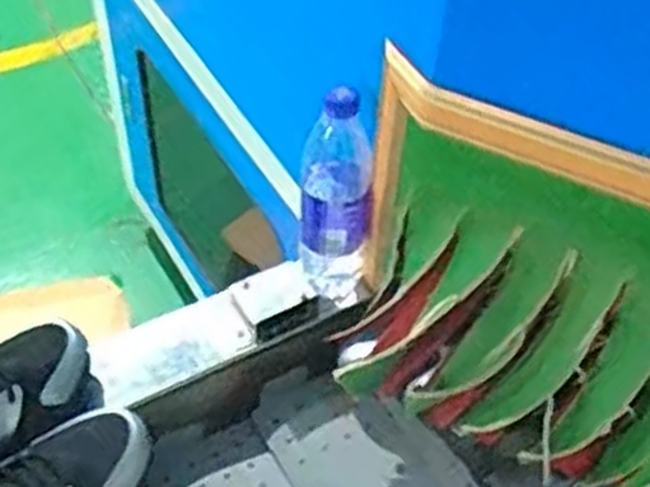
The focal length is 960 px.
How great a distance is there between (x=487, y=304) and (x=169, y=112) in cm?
100.7

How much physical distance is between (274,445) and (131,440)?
0.175 meters

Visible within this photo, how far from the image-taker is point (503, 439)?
0.854 meters

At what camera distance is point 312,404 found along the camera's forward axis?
3.083ft

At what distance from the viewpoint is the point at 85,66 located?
238.7 centimetres

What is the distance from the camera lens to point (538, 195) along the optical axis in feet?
2.583

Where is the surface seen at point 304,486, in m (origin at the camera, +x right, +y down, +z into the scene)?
(-0.019, 0.232, 0.903)

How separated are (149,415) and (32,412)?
114mm

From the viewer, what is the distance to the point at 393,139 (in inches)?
32.28

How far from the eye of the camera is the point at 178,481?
0.906 meters

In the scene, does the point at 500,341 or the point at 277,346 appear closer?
the point at 500,341

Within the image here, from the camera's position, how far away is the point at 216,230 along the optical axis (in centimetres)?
206.6

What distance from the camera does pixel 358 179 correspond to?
0.884m

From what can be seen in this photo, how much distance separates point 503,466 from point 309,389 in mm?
202

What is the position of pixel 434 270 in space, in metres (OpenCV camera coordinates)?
(0.099, 0.024, 0.856)

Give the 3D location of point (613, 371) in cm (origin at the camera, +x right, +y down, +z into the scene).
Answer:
(24.6, 11.0, 80.4)

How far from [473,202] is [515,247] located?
0.172ft

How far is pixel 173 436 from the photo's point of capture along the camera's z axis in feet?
2.980

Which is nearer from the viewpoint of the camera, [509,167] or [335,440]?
[509,167]

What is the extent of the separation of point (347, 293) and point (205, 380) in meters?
0.166

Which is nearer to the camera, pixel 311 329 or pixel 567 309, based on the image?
pixel 567 309
